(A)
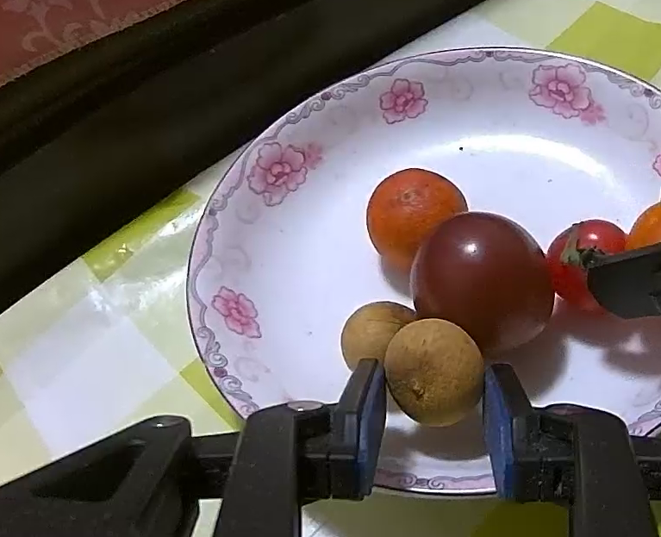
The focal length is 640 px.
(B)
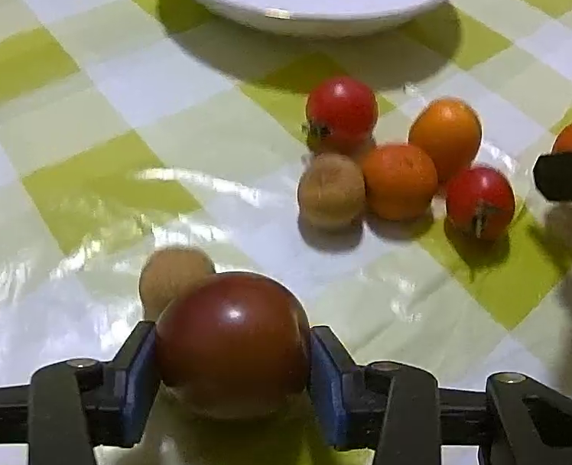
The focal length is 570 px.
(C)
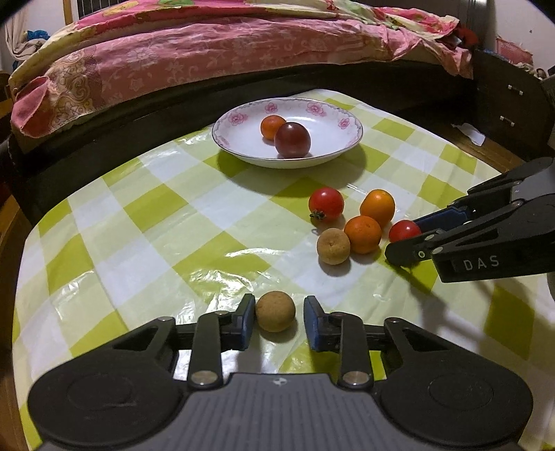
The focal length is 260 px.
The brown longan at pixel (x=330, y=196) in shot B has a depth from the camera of 19.8 cm.
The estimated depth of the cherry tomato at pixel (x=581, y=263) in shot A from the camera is 16.6 cm.
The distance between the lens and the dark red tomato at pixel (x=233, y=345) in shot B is 12.6 cm.
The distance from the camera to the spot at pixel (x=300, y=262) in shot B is 20.0 cm.
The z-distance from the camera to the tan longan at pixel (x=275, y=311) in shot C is 14.3 cm.
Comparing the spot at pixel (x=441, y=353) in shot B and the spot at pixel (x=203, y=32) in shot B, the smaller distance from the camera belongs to the spot at pixel (x=441, y=353) in shot B.
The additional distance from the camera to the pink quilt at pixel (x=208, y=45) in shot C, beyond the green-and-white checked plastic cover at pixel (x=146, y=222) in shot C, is 6.7 cm.
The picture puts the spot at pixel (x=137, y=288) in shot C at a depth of 17.2 cm.
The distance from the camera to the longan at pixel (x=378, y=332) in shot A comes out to 17.4 cm.
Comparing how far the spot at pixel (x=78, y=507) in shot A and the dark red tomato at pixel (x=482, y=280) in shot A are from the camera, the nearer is the spot at pixel (x=78, y=507) in shot A.
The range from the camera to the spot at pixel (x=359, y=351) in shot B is 17.9 cm.
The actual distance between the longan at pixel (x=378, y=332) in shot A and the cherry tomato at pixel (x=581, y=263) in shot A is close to 5.9 cm.
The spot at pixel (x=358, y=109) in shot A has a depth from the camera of 24.7 cm.
